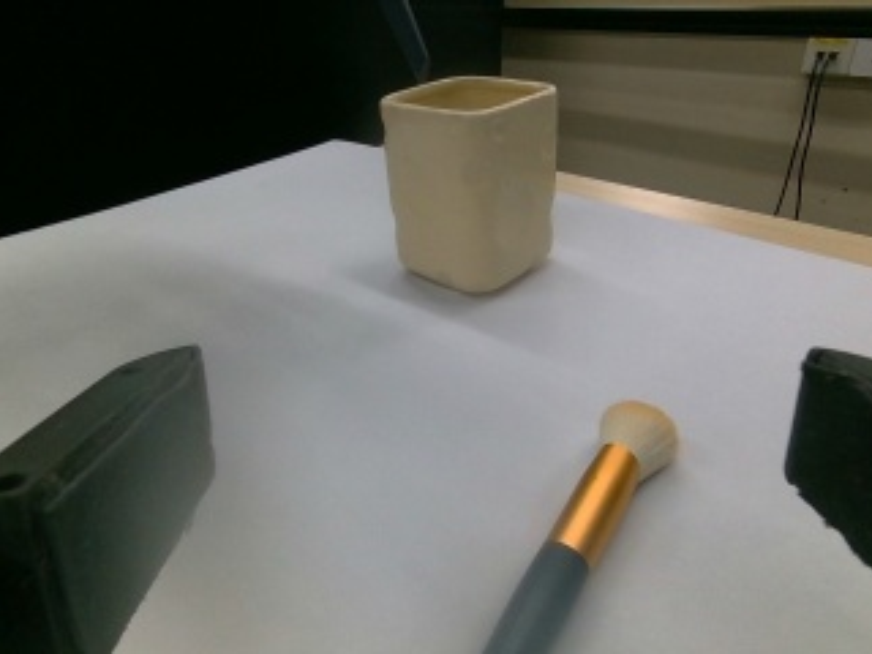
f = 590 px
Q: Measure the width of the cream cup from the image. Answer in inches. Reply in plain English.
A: 3.8 in
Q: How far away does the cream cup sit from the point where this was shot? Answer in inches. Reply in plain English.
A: Its depth is about 12.2 in.
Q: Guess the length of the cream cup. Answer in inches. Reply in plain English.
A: Roughly 5.4 in.
